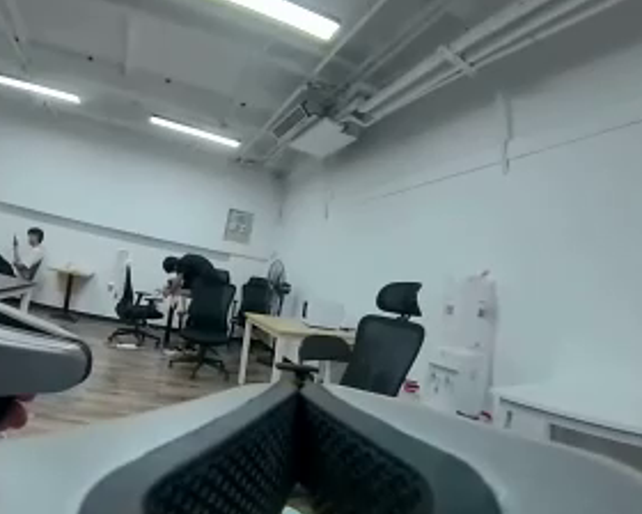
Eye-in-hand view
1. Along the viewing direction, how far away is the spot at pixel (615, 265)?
Approximately 1.486 meters.
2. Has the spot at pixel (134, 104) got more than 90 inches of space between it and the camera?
Yes.
